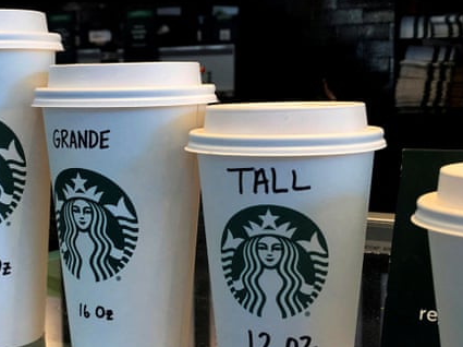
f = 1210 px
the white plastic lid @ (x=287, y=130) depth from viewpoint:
22.0 in
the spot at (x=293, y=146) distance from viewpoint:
21.8 in
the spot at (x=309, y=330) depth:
22.3 in
